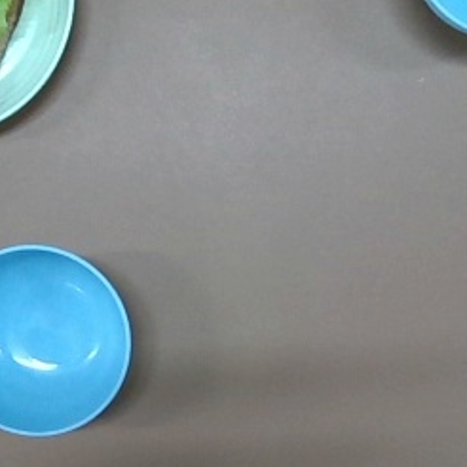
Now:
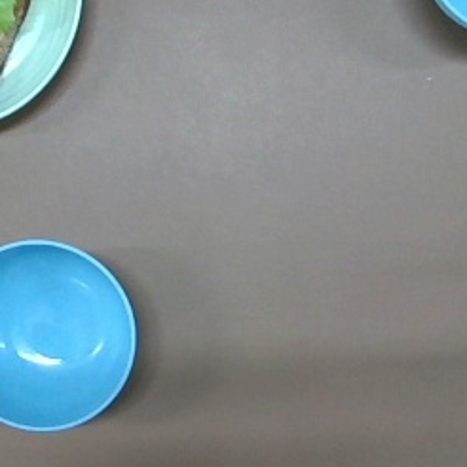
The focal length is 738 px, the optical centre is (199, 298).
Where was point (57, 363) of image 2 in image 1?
[53, 368]
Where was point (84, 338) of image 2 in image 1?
[79, 343]
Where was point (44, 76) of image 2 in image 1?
[37, 82]
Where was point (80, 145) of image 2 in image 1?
[74, 149]
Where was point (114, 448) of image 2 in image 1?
[111, 453]
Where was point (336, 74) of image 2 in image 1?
[329, 77]
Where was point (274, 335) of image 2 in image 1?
[269, 337]
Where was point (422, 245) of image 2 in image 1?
[416, 247]
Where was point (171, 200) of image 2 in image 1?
[165, 204]
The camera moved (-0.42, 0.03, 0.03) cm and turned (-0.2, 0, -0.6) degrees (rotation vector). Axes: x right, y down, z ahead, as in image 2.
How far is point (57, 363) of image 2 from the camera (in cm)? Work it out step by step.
In image 1: (53, 368)
Lens distortion: small
Corrected for the turn = (53, 368) rotated by (0.2, 0, 0.6) degrees = (52, 364)
Disparity in x = 52 - 57 = -5 px, too small to triangulate
Depth ≈ 55.4 cm
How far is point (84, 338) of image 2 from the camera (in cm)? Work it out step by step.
In image 1: (79, 343)
Lens distortion: small
Corrected for the turn = (79, 343) rotated by (0.2, 0, 0.6) degrees = (79, 339)
Disparity in x = 79 - 84 = -5 px, too small to triangulate
Depth ≈ 55.0 cm
